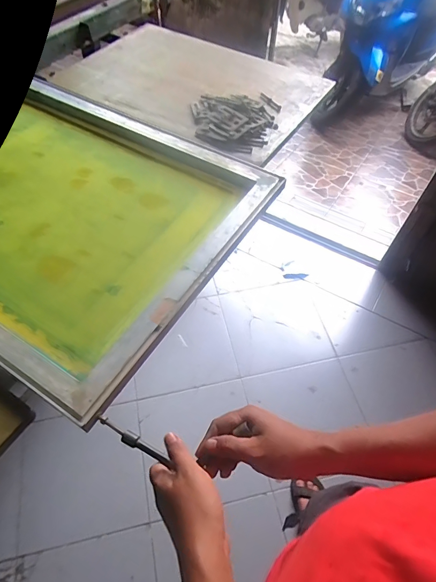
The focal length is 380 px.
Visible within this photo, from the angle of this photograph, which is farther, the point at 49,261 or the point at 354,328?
the point at 354,328

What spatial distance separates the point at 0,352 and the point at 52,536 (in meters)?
1.01

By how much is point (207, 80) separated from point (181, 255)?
22.31 inches

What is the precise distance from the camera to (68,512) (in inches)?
49.36

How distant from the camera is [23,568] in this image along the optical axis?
1.10m

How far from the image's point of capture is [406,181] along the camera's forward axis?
2294 mm

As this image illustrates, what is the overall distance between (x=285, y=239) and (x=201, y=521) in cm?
170.2

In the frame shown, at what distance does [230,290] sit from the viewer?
5.710 feet

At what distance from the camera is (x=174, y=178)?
2.399 feet

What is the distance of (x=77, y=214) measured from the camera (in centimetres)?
65.4

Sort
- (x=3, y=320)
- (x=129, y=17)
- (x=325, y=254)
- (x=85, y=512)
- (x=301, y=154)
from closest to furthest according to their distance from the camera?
(x=3, y=320), (x=129, y=17), (x=85, y=512), (x=325, y=254), (x=301, y=154)

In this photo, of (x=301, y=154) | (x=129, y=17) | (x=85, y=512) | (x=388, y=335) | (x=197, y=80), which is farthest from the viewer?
(x=301, y=154)

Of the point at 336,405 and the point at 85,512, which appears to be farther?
the point at 336,405

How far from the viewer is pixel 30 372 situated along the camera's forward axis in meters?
0.48

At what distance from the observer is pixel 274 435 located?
397mm

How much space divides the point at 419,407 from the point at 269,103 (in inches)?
45.01

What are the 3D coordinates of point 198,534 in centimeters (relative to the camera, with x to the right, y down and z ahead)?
(-1.6, 20.7, 32.7)

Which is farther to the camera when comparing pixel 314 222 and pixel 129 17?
pixel 314 222

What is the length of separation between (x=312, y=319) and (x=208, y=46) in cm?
109.1

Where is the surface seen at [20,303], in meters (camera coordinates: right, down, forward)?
(-0.289, 0.018, 0.563)

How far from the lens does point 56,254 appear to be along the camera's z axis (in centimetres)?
61.5

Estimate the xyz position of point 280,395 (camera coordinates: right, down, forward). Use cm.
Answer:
(23.9, 39.9, 146.9)

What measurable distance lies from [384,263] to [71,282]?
1527 millimetres
